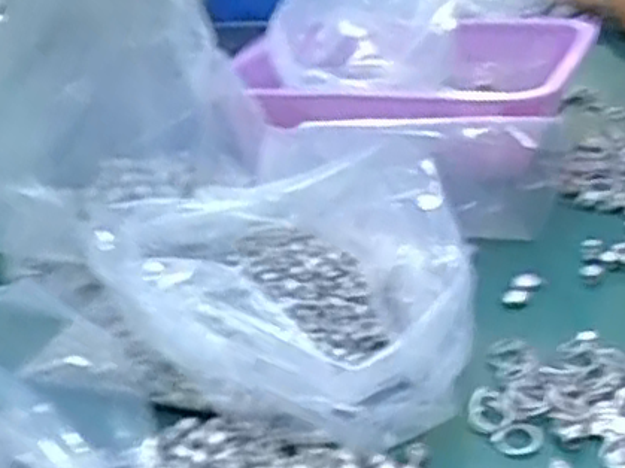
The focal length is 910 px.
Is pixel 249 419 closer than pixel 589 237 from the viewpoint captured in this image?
Yes

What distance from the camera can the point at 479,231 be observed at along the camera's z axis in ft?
1.956

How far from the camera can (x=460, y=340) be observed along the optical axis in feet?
1.489

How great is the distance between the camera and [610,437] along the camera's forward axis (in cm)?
42.0

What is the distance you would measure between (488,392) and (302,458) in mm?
100

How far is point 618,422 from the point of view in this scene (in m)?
0.427

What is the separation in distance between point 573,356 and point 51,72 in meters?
0.404

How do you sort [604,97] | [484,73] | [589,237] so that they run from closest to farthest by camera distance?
[589,237]
[604,97]
[484,73]

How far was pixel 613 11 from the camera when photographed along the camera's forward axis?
3.022 feet

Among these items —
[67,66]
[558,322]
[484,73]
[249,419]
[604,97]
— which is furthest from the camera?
[484,73]

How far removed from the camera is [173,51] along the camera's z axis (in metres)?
0.574

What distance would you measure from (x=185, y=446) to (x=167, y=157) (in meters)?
0.249

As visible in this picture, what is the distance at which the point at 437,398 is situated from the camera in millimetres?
444

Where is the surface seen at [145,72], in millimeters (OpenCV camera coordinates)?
(-109, -106, 602)

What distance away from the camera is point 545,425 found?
17.01 inches

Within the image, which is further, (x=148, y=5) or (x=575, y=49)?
(x=575, y=49)

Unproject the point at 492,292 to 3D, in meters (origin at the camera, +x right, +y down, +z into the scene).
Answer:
(0.109, 0.035, 0.542)

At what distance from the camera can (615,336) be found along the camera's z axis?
48.6cm

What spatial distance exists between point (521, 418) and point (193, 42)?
0.295 m

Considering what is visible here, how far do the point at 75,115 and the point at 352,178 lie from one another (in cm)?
22.8

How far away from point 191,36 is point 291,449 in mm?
256

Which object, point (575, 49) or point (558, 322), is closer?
point (558, 322)

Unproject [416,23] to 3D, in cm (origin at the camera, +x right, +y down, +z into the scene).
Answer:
(8.5, -17.2, 74.1)
